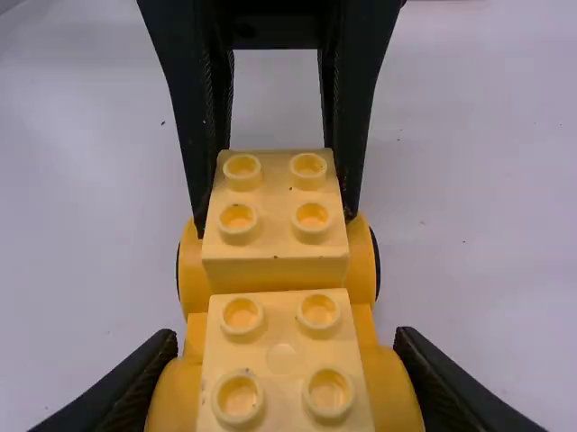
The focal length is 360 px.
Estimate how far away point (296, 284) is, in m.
0.084
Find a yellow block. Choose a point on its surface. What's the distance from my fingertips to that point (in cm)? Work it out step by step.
Where the fingertips would meet: at (292, 349), depth ≈ 9.5 cm
Yellow block: at (283, 366), depth ≈ 7.0 cm
Forward = object depth - fingertip depth = 7.0 - 9.5 = -2.5 cm
Right of the fingertips ≈ -0.2 cm
Down from the fingertips ≈ -0.6 cm
Straight-line distance = sqrt(forward^2 + right^2 + down^2) = sqrt((-2.5)^2 + (-0.2)^2 + (-0.6)^2) = 2.6 cm
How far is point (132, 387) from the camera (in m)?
0.067
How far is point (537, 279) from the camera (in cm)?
13.0
